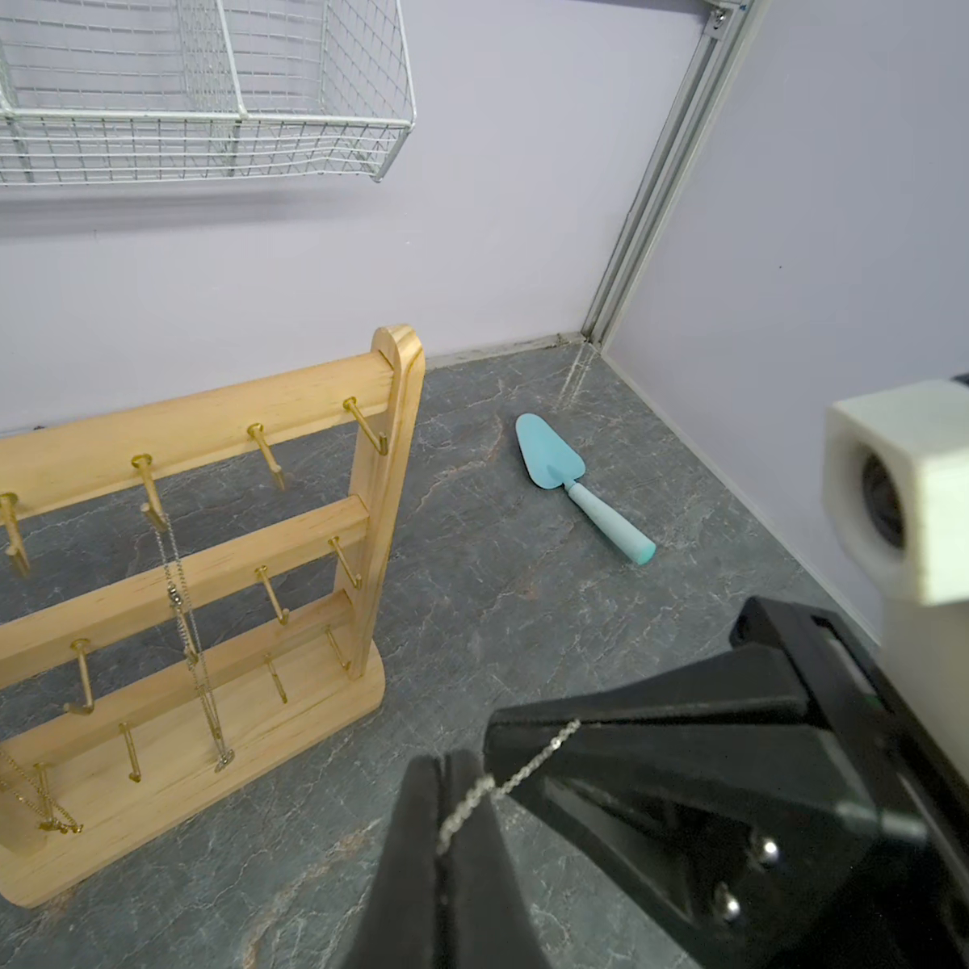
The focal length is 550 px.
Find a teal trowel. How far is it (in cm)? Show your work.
Position in the image: (554, 462)
Edges: (516, 428), (648, 561)
Apparent size = sqrt((648 - 516)^2 + (561 - 428)^2) = 187 px
Real size: about 19.1 cm
Distance from the camera = focal length * real size / apparent size = 550 * 19.1 / 187 = 56.2 cm
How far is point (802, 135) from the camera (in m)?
0.57
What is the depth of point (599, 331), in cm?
82.3
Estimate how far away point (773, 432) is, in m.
0.65
